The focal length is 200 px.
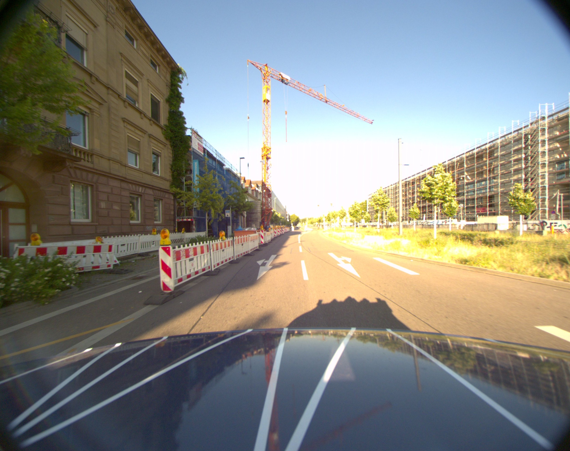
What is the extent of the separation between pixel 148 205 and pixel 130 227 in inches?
82.2

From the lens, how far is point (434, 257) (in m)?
7.92

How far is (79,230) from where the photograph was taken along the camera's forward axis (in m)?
9.39

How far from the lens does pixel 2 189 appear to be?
24.5 feet

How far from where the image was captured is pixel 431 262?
7530mm

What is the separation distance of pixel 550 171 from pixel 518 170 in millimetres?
4469

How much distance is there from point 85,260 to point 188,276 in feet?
16.8

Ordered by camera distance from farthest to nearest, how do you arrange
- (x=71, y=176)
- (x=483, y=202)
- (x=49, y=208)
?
(x=483, y=202) → (x=71, y=176) → (x=49, y=208)

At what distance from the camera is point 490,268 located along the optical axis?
593 cm

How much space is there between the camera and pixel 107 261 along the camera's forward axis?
26.1 ft

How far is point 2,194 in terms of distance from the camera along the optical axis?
7.48 m

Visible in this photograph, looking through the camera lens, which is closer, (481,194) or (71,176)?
(71,176)

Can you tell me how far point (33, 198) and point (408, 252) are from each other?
15917 mm

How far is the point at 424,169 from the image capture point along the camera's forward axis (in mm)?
69044

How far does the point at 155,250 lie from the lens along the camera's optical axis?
11720mm

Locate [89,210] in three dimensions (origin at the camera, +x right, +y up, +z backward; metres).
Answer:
(-9.87, 0.86, -10.07)

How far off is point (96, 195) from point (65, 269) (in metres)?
6.92

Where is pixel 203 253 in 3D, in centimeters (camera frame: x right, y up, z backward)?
(-265, -84, -645)

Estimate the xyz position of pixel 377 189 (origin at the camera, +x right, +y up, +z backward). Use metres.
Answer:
(11.02, 4.60, -24.15)

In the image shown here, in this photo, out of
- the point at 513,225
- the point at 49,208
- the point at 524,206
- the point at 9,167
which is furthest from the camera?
the point at 513,225

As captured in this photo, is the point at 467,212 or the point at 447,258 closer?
the point at 447,258

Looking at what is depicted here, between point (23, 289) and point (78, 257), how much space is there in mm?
2356

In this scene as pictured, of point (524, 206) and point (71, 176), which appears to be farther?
point (524, 206)
